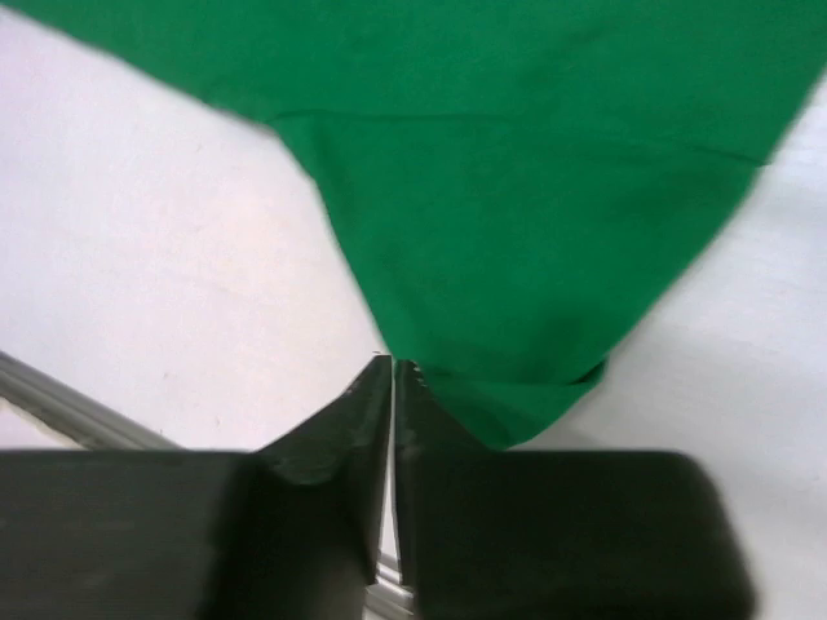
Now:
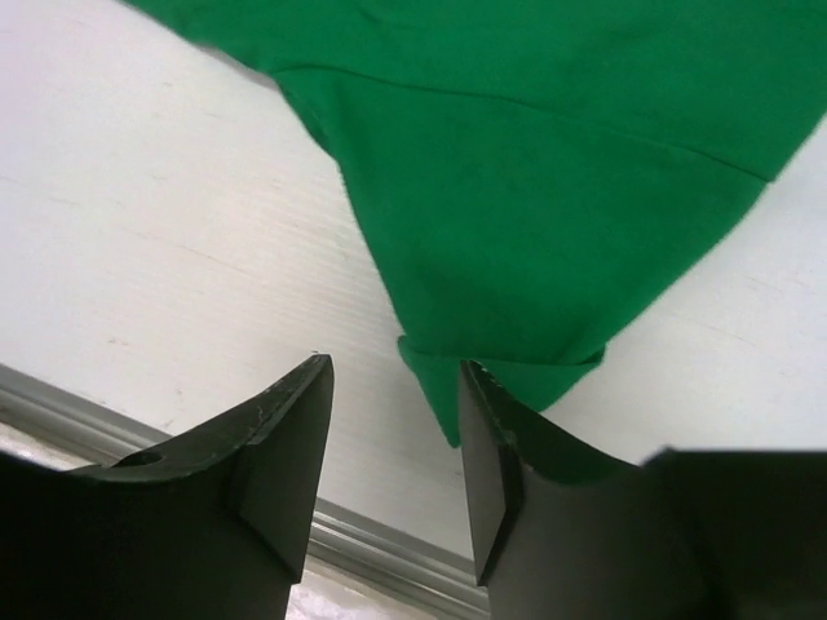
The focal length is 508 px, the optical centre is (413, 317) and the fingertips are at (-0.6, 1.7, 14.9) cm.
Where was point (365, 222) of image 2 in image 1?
[348, 252]
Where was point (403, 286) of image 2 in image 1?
[387, 311]
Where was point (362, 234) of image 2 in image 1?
[349, 264]
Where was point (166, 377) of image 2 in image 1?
[207, 407]
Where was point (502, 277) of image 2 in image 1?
[487, 293]
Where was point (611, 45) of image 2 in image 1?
[571, 49]
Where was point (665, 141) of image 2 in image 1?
[640, 136]
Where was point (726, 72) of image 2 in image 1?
[696, 56]
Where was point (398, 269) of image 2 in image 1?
[381, 295]
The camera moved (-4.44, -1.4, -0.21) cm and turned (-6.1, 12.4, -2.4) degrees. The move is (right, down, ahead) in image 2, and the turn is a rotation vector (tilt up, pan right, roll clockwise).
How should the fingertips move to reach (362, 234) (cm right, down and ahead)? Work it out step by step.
In image 1: (349, 264)
Lens distortion: small
With the camera's turn undone = (349, 264) rotated by (6.1, -12.4, 2.4) degrees = (234, 199)
Disparity in x = 234 - 362 = -128 px
Pixels from centre = 234 - 413 = -179 px
Depth = (focal length * move right - pixels from centre * move ahead) / disparity = (508 * (-4.44) - (-179) * (-0.21)) / (-128) = (-2255.52 - 37.59) / (-128) = -2293.11 / (-128) = 17.9 cm
Right of the camera = (x - centre x) * depth / focal length = (362 - 413) * 17.9 / 508 = -1.8 cm
Down from the camera = (y - centre y) * depth / focal length = (234 - 317) * 17.9 / 508 = -2.9 cm
Offset = (right, down, depth) - fingertips = (-1.8, -2.9, 17.9) - (-0.6, 1.7, 14.9) = (-1.2, -4.6, 3.0) cm
Would the fingertips close on that exact spot? no
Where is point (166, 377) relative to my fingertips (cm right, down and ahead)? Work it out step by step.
In image 1: (207, 407)
Lens distortion: small
With the camera's turn undone = (207, 407) rotated by (6.1, -12.4, 2.4) degrees = (65, 347)
Disparity in x = 65 - 166 = -101 px
Pixels from centre = 65 - 413 = -348 px
Depth = (focal length * move right - pixels from centre * move ahead) / disparity = (508 * (-4.44) - (-348) * (-0.21)) / (-101) = (-2255.52 - 73.08) / (-101) = -2328.6 / (-101) = 23.1 cm
Right of the camera ~ -11.4 cm
Down from the camera ~ 2.8 cm
Offset = (right, down, depth) - fingertips = (-11.4, 2.8, 23.1) - (-0.6, 1.7, 14.9) = (-10.8, 1.1, 8.2) cm
Would the fingertips close on that exact spot? no
